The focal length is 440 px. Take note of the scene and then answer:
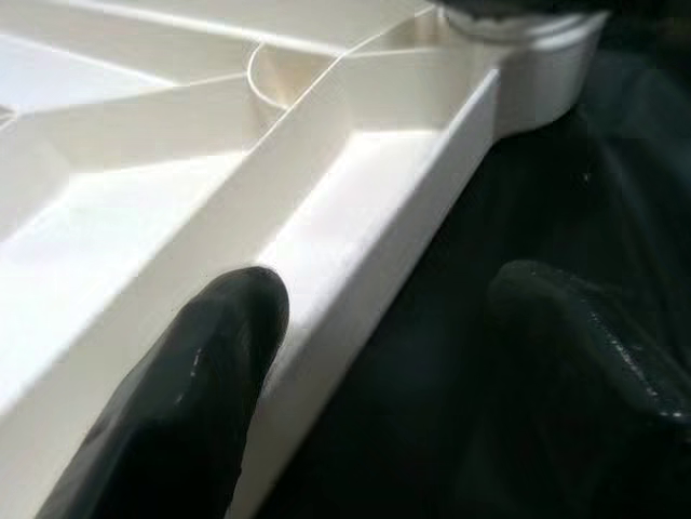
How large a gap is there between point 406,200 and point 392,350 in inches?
1.63

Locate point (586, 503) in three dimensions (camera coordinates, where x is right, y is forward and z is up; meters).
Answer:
(0.035, 0.064, -0.036)

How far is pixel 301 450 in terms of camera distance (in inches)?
4.21

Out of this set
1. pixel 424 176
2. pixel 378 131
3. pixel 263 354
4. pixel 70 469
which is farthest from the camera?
pixel 378 131

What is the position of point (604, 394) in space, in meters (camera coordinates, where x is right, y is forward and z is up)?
(0.036, 0.060, -0.019)

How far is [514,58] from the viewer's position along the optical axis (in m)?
0.144

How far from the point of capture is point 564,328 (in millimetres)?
69

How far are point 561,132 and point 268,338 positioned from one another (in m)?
0.153

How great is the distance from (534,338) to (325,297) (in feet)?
0.150

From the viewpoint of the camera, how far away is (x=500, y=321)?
0.296 feet

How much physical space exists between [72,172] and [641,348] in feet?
0.770

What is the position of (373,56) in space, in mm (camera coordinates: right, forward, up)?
(10, 169, 79)

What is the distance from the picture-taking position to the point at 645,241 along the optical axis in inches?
5.66

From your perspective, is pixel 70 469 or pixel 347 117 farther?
pixel 347 117

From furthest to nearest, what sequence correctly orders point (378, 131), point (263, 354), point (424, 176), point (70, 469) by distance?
point (378, 131)
point (424, 176)
point (263, 354)
point (70, 469)

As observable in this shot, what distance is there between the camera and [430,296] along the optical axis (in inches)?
5.17

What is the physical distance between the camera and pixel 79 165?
0.682 ft

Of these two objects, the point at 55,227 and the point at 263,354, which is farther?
the point at 55,227

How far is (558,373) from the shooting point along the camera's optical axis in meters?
0.069

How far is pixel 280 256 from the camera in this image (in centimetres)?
14.9

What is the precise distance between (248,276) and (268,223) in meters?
0.073

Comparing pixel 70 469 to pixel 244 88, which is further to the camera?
pixel 244 88
